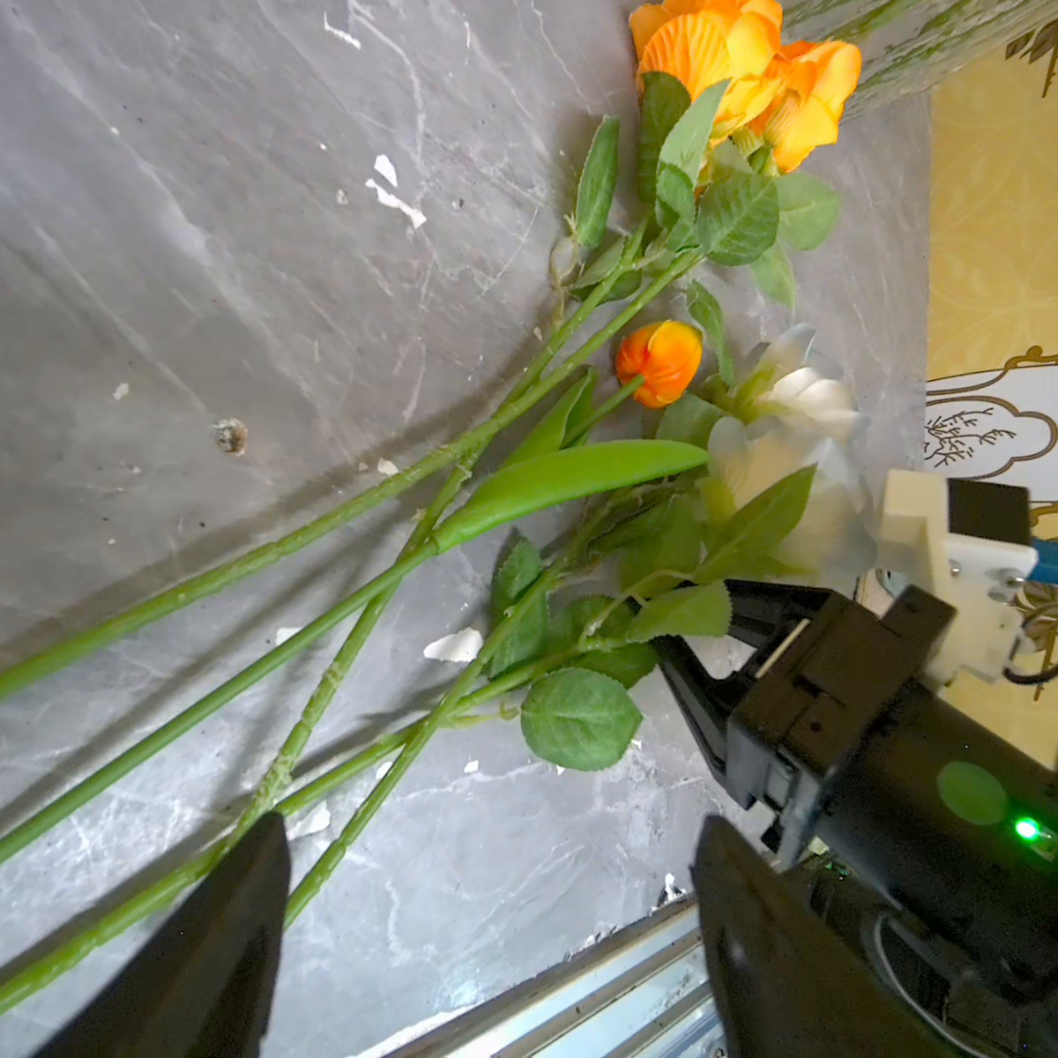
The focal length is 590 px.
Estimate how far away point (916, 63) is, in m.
0.329
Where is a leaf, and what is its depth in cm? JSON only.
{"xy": [581, 718], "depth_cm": 20.8}
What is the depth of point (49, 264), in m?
0.143
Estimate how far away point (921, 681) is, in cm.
17.9
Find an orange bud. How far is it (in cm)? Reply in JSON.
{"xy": [664, 346], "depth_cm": 25.6}
